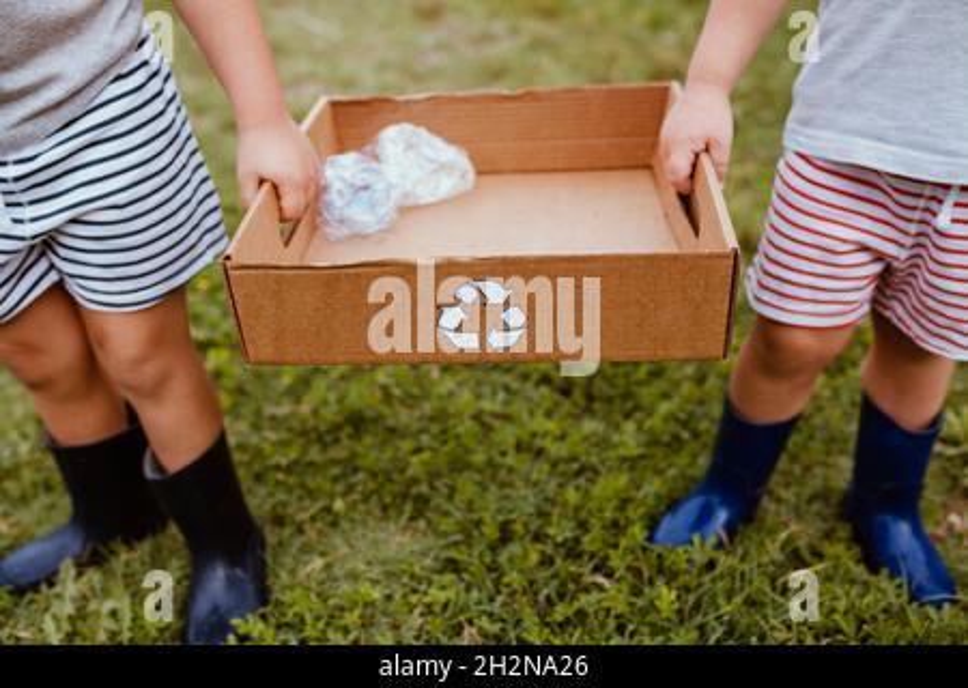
- What is the distance between the camera and the spot at (334, 342)? (Unit: metres)
= 1.21
- In this picture, how far from the camera is the blue rubber boot located at (895, 504)? (Unit: metres)
= 1.55
- Tell me the distance between the blue rubber boot located at (895, 504) and the black rubber boot located at (214, 542). (Unit: metres)
= 0.65
- From this vantage point, how far off is the crumpled plastic wrapper located at (390, 179)? (Unit: metres)
= 1.40
